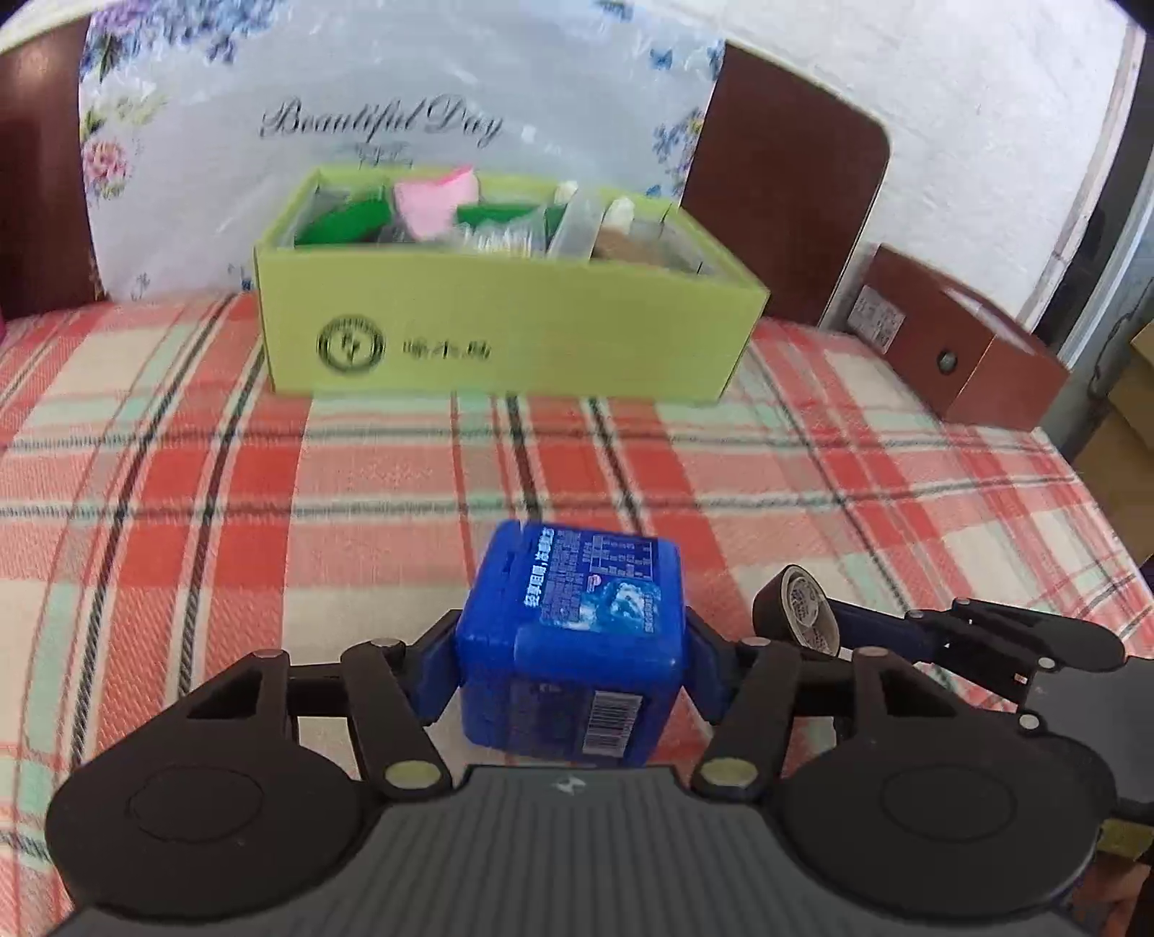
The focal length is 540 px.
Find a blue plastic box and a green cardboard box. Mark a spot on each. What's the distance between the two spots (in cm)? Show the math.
Blue plastic box: pixel (577, 635), depth ≈ 11.9 cm
Green cardboard box: pixel (506, 338), depth ≈ 27.5 cm
Difference in the image plane ≈ 11.8 cm
Depth difference = 27.5 − 11.9 = 15.6 cm
Straight-line distance = √(difference in the image plane² + depth difference²) = √(11.8² + 15.6²) = 19.6 cm
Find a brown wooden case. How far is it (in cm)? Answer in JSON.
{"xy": [958, 345], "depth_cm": 40.0}
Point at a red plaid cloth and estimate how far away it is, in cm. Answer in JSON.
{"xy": [216, 504], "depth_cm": 21.0}
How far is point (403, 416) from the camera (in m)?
0.275
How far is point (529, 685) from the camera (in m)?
0.120
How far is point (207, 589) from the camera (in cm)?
18.3
